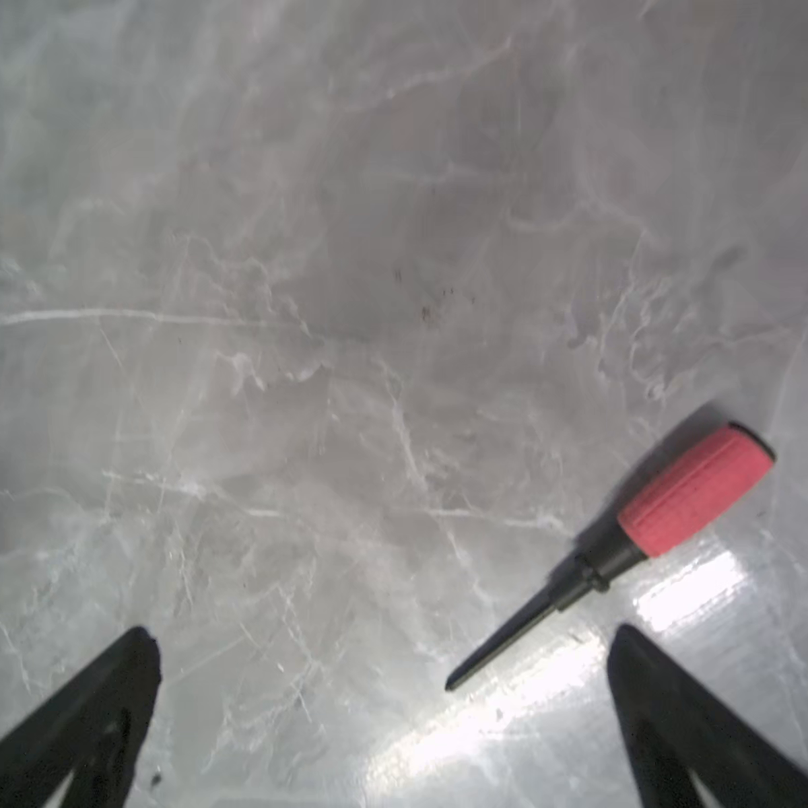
The gap from the gripper tips to the screwdriver at 682,499 is around 13 cm.
